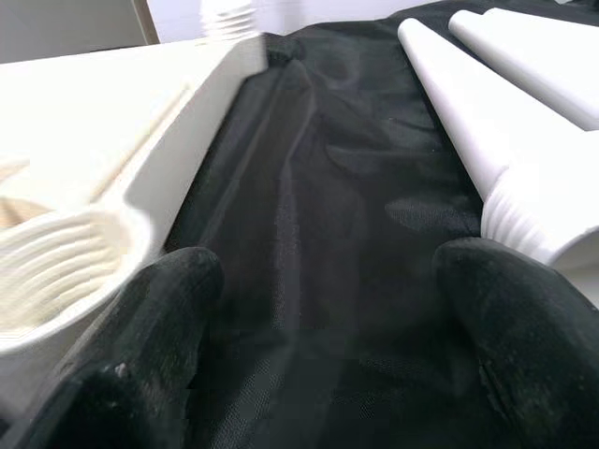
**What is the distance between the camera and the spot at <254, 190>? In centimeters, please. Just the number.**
15.8

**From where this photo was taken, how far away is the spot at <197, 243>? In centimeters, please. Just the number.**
13.5

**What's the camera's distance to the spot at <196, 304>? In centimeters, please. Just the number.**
8.0

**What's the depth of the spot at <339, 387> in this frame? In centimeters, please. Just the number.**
8.7

